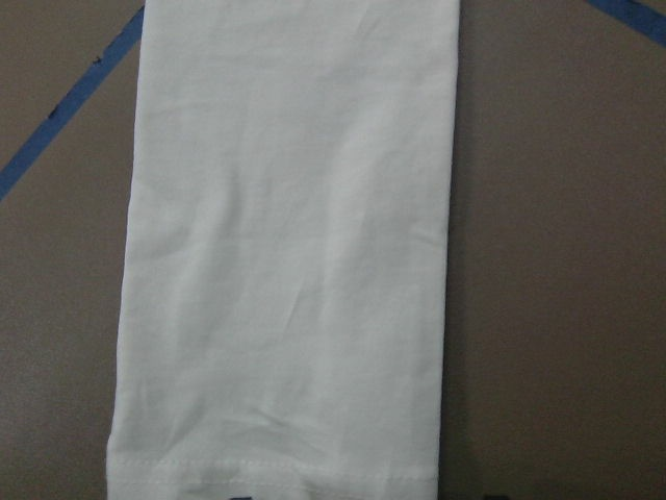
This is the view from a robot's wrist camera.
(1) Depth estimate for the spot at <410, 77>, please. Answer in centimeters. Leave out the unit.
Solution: 17.6
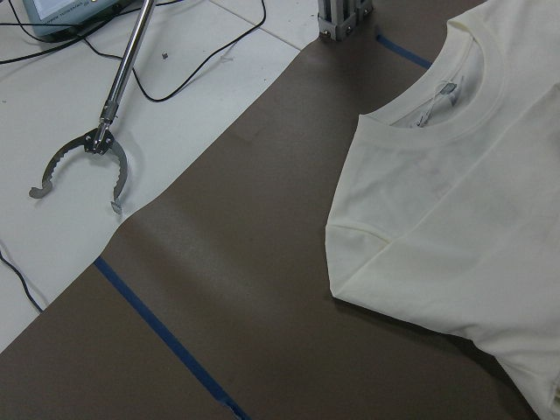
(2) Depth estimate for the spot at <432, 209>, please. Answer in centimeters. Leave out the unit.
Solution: 38.4
